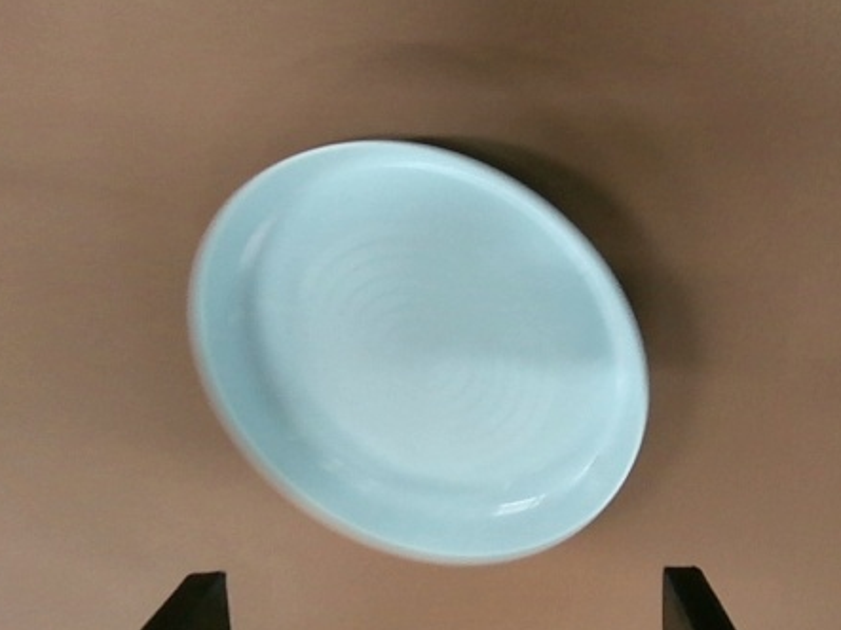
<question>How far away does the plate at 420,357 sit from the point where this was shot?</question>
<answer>About 29.9 centimetres</answer>
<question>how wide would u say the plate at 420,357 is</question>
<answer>About 18.6 centimetres</answer>
